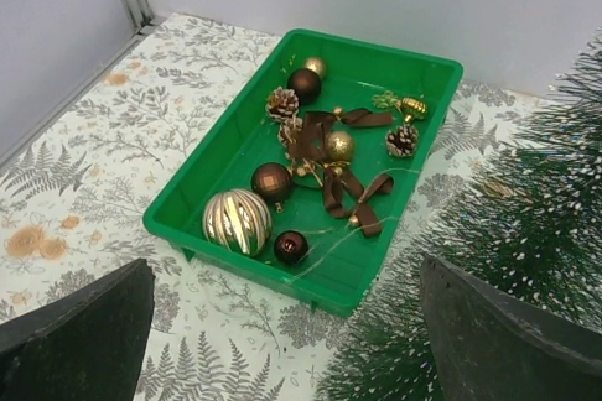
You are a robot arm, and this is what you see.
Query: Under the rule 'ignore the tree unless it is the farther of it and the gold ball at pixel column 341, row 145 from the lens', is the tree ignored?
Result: yes
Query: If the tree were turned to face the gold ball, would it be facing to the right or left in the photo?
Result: left
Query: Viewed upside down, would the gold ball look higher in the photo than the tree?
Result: no
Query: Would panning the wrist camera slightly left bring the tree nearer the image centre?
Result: no
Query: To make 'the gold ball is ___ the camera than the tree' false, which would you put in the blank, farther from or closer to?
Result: closer to
